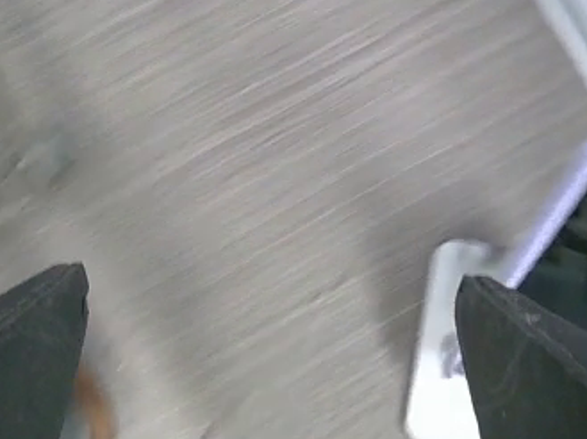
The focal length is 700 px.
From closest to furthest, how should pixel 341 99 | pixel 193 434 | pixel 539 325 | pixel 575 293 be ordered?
pixel 539 325, pixel 575 293, pixel 193 434, pixel 341 99

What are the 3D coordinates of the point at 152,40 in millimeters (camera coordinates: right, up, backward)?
(-81, 103, -399)

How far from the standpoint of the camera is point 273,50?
1.326 ft

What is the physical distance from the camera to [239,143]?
1.302ft

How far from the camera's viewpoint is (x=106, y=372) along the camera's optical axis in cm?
37.7

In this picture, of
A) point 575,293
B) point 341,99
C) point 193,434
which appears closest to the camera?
point 575,293

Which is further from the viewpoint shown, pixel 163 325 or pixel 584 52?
pixel 584 52

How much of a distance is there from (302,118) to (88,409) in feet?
0.646

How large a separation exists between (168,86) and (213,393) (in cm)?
17.3

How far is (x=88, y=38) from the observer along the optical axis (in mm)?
396

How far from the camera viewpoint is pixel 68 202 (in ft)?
1.265

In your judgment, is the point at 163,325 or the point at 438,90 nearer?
the point at 163,325

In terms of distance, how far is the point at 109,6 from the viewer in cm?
39.9

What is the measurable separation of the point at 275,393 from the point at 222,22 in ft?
0.699

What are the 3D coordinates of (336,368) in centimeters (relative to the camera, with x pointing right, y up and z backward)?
(2.3, -8.2, -38.8)

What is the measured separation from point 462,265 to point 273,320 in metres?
0.109

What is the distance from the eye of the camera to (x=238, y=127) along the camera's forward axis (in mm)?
398

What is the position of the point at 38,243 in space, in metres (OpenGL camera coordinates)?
(-0.141, -0.013, -0.382)

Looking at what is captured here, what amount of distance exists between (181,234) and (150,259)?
0.022 meters

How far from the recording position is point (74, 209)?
385mm

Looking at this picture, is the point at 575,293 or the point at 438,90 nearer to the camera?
the point at 575,293

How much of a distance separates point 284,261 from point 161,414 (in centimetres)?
10.6

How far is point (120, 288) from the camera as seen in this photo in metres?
0.383
